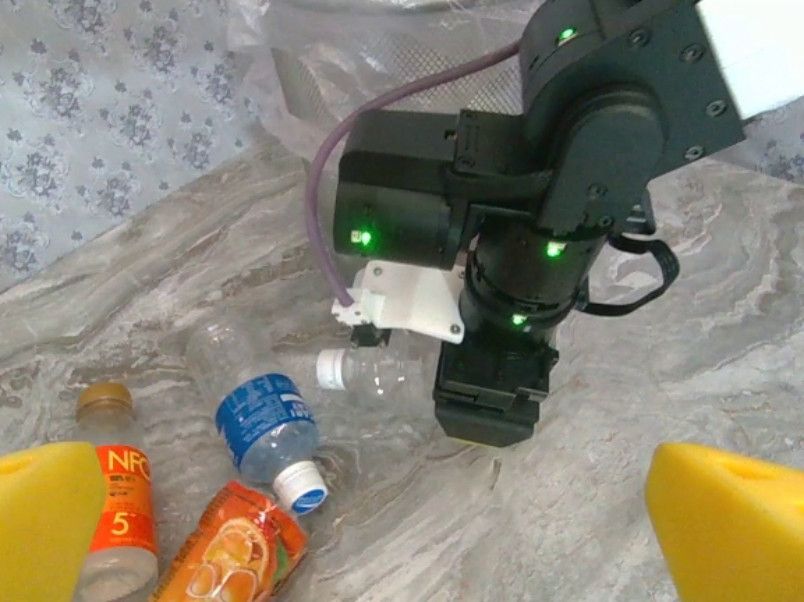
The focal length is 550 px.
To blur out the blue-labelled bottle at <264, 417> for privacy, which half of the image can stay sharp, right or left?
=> right
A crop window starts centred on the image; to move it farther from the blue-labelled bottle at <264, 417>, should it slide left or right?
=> right
